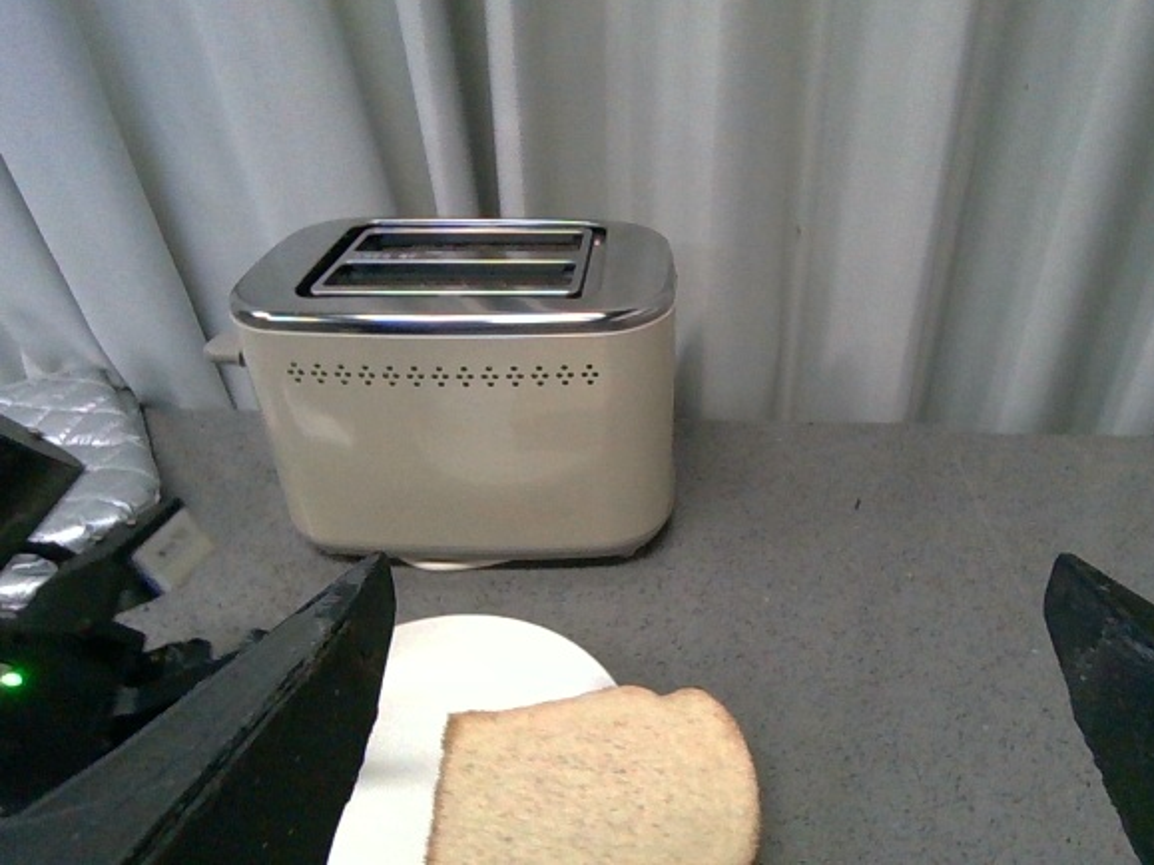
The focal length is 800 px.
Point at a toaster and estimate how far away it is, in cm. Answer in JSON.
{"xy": [469, 397], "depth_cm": 43.8}
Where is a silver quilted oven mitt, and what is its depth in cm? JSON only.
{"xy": [116, 467], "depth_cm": 53.9}
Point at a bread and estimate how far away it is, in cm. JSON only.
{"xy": [598, 776], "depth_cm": 35.7}
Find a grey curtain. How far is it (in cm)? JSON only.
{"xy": [897, 148], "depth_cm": 55.5}
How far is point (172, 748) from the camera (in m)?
0.066
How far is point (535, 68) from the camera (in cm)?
55.9
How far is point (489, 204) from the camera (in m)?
0.619
